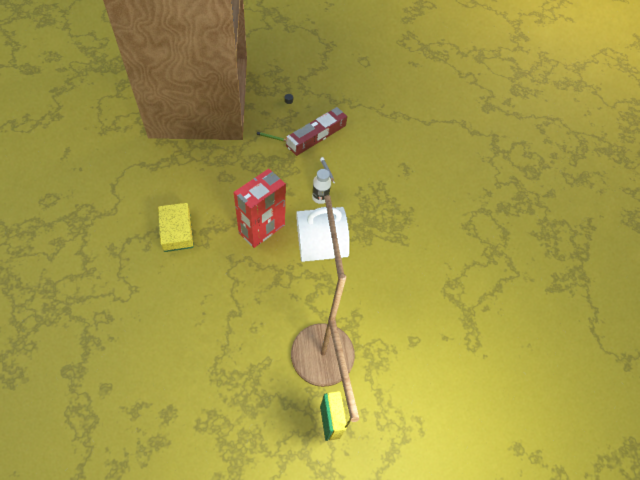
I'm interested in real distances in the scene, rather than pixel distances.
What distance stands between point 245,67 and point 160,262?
0.677 metres

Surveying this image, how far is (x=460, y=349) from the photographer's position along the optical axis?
41.77 inches

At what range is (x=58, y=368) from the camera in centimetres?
97.7

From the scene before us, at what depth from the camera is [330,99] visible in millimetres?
1429

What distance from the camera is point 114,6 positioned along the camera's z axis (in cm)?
97.7

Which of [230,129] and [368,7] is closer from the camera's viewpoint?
[230,129]

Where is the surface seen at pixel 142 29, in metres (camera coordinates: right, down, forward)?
(-0.373, -0.442, 1.024)

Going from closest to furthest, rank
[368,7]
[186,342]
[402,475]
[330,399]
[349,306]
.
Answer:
[330,399], [402,475], [186,342], [349,306], [368,7]

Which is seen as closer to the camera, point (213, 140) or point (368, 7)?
point (213, 140)

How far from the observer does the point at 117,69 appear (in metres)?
1.427

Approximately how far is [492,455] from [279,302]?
0.529 meters

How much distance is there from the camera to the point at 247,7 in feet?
5.329

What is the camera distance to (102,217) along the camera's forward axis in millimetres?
1165

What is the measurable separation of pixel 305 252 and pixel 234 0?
28.79 inches

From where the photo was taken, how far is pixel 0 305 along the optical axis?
1.034m

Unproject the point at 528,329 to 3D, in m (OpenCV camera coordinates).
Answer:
(0.469, 0.201, 1.097)

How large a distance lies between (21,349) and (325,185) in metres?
0.737

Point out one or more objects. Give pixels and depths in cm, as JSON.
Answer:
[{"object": "sponge", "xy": [175, 227], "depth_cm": 112.1}, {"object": "box", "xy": [316, 131], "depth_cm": 130.5}]
